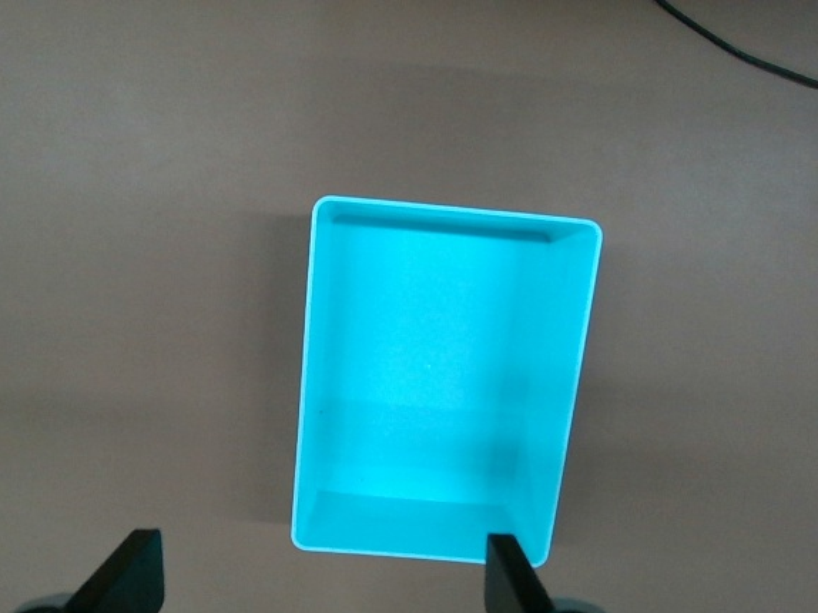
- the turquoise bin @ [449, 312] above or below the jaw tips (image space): above
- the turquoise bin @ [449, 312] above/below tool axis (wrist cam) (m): 0.045 up
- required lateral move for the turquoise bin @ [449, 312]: right
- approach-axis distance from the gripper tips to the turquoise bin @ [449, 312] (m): 0.413
